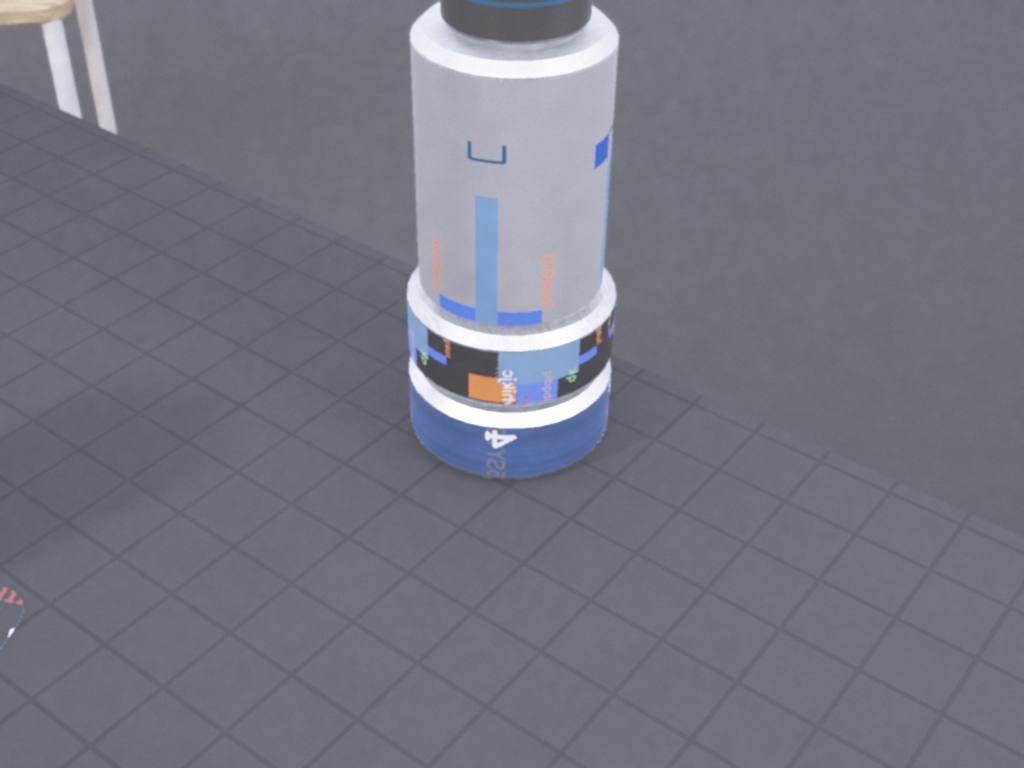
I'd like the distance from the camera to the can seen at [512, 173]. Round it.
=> 0.46m.
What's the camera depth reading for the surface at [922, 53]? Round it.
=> 2.89m.
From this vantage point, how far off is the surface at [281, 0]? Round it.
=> 3.09m.
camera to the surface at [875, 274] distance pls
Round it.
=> 2.18m.
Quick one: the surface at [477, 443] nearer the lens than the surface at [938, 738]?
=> No.
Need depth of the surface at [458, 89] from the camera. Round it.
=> 0.45m.
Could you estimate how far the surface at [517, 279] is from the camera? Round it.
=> 0.49m.
